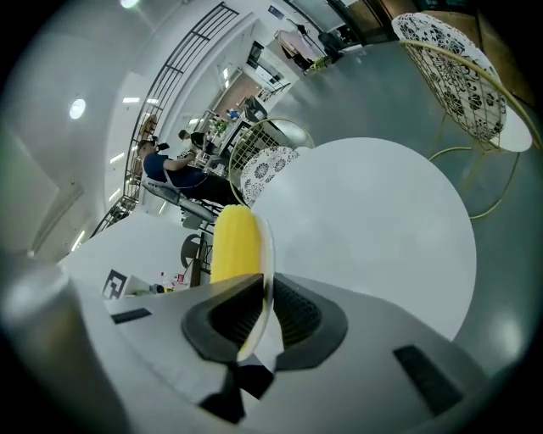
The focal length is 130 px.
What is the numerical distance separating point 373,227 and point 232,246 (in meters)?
0.194

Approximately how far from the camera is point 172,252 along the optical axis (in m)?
2.436

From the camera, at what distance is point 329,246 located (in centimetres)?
20.4

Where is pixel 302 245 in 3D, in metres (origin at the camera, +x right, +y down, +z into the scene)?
(0.062, 0.063, 0.246)

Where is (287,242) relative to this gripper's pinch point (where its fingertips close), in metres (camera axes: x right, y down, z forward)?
(0.042, 0.012, 0.171)

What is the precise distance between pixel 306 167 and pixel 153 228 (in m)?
3.837

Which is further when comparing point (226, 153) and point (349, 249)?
point (226, 153)

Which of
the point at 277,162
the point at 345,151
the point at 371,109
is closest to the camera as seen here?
the point at 345,151

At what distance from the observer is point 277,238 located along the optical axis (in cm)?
30.3

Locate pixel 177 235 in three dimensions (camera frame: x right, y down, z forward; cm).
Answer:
(-240.3, 56.3, 286.4)

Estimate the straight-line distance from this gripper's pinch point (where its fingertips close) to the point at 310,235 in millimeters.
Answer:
158

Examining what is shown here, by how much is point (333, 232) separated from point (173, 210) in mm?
5781

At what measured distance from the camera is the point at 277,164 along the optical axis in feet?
2.362

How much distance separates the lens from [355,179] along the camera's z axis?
0.659ft

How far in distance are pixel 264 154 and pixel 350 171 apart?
2.123 feet

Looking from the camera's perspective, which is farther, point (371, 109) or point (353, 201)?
point (371, 109)

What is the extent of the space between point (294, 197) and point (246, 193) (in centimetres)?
53.6

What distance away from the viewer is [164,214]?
4195mm

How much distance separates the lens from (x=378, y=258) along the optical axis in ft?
0.461

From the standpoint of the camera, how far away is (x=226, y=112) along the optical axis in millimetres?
4635

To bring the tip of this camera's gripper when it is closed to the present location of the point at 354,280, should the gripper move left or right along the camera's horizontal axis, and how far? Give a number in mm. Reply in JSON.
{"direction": "right", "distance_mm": 127}

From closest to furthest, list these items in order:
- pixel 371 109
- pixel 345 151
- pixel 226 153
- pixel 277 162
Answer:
1. pixel 345 151
2. pixel 277 162
3. pixel 371 109
4. pixel 226 153

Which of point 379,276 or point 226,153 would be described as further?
point 226,153

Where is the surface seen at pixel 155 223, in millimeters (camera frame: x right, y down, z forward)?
(-3048, 264, 2719)

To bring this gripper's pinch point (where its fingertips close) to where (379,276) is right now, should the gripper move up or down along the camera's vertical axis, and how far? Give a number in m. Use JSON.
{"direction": "down", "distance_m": 0.031}

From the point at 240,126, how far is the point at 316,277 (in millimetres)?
1862

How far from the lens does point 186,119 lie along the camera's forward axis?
11.076ft
